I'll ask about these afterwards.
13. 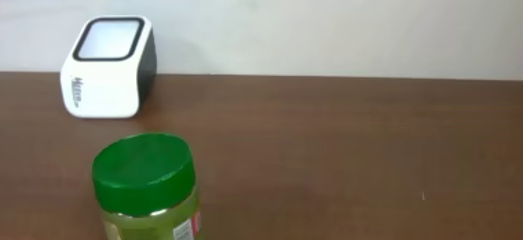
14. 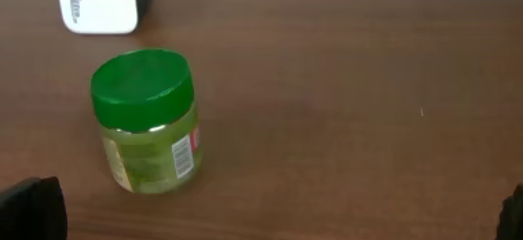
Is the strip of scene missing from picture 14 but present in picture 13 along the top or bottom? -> top
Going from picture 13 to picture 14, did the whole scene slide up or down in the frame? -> up
